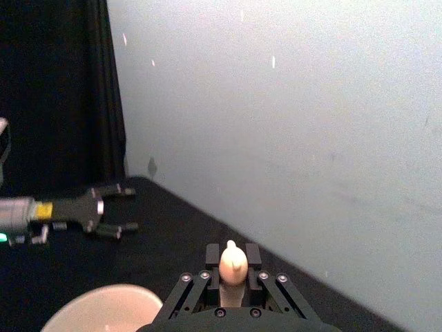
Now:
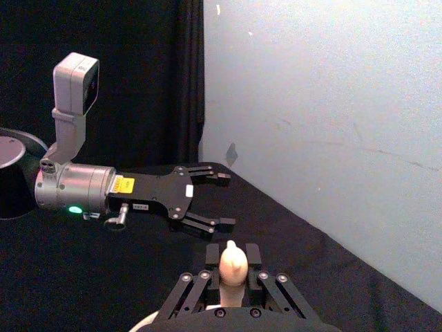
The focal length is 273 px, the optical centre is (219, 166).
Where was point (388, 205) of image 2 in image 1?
[259, 196]
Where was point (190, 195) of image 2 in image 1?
[101, 210]
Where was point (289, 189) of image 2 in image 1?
[198, 192]
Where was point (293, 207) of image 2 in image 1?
[203, 206]
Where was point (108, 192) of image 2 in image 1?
[29, 218]
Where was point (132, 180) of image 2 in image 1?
[51, 204]
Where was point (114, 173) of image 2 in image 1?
[33, 202]
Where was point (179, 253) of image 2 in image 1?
[103, 259]
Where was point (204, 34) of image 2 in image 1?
[116, 58]
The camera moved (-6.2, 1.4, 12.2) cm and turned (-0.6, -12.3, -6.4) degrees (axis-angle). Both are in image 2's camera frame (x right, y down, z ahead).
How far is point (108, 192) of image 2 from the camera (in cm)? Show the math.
In image 1: (29, 218)
Lens distortion: small
Corrected for the turn = (29, 218) rotated by (0.6, 12.3, 6.4) degrees = (102, 193)
Parallax in x = 102 - 108 = -6 px, too small to triangulate
Depth ≈ 30.7 cm
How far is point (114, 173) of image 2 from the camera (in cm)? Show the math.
In image 1: (33, 202)
Lens distortion: small
Corrected for the turn = (33, 202) rotated by (0.6, 12.3, 6.4) degrees = (107, 180)
Parallax in x = 107 - 114 = -7 px, too small to triangulate
Depth ≈ 32.8 cm
